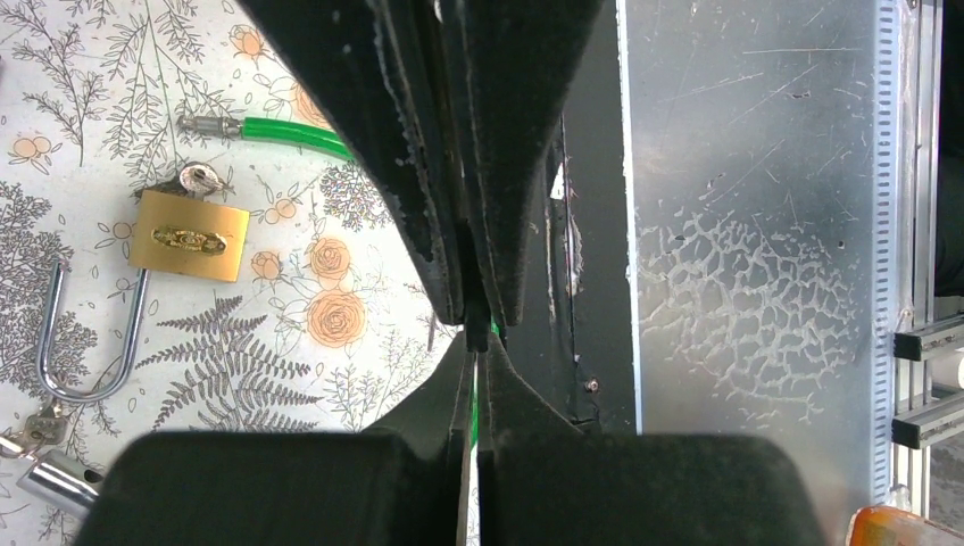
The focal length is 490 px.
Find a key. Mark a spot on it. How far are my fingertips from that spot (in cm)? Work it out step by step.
Where the fingertips would meet: pixel (477, 340), depth: about 14.9 cm
Key: pixel (44, 429), depth: about 27.4 cm
Forward = object depth - fingertip depth = 27.4 - 14.9 = 12.5 cm
Right of the fingertips: about -24.7 cm
Down from the fingertips: about 6.7 cm
Total distance = sqrt(forward^2 + right^2 + down^2) = sqrt(12.5^2 + (-24.7)^2 + 6.7^2) = 28.5 cm
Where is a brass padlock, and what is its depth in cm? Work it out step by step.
Location: (189, 230)
Edges: (181, 274), (196, 199)
Size in pixels = sqrt((196 - 181)^2 + (274 - 199)^2) = 76 px
Real size: about 4.5 cm
Depth = focal length * real size / size in pixels = 490 * 4.5 / 76 = 29.0 cm
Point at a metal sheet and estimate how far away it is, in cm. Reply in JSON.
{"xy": [764, 139], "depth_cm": 47.4}
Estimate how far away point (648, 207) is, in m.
0.425
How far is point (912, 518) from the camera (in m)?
0.538
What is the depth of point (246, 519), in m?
0.030
